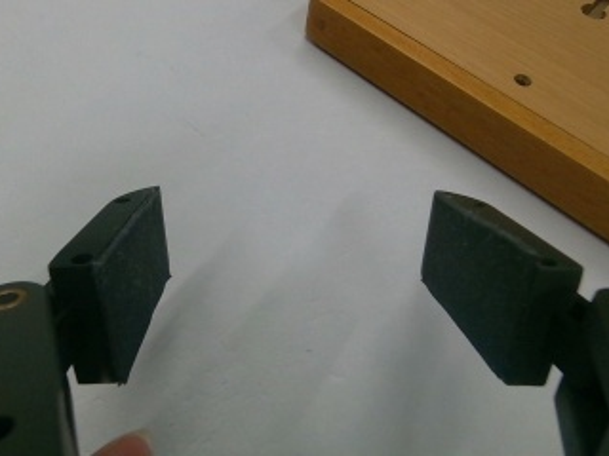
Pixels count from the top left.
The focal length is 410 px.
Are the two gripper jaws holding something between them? No, nothing is between them.
distance from camera to the board near column 531, row 105? Tell me briefly. About 143 mm.
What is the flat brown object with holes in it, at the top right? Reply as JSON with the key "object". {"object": "wooden board"}
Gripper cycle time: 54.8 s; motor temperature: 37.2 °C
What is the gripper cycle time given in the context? The gripper cycle time is 54.8 s.
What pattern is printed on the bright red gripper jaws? The gripper jaws are not bright red; they are dark, nearly black, with no printed pattern.
